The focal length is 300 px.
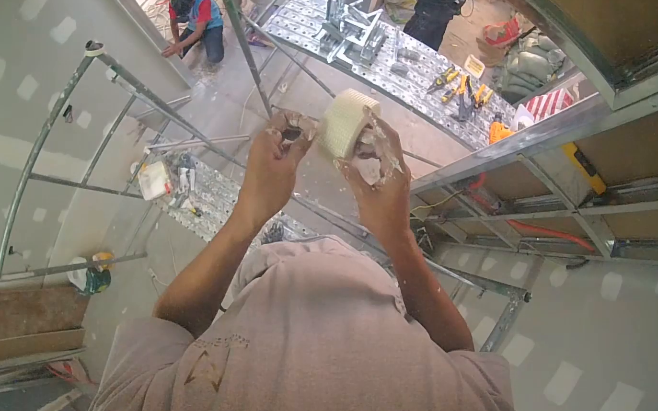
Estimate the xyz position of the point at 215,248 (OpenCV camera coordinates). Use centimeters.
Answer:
(-14.4, 5.5, 35.5)

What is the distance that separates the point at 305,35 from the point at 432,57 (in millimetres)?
625

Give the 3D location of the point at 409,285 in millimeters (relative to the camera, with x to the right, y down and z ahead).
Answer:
(118, 116, 410)

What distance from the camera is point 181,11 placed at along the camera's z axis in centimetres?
162.6

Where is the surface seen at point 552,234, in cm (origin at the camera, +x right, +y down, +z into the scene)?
(97.4, 12.6, 100.0)

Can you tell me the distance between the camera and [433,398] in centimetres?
22.1

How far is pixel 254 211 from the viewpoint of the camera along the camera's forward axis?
0.344 meters

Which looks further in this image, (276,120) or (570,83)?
(570,83)

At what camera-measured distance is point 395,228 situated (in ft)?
1.239

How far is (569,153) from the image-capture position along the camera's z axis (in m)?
0.558

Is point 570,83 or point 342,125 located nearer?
point 342,125

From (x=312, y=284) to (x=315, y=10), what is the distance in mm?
1364

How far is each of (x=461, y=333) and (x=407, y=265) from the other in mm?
172

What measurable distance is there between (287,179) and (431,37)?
6.957 ft

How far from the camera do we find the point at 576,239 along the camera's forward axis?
88.5cm

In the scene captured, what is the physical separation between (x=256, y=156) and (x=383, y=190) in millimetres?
163

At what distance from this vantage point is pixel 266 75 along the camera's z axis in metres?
2.217

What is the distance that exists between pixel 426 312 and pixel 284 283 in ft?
0.720

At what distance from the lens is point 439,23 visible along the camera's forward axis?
171.3 cm

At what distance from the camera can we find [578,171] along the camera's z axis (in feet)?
1.906
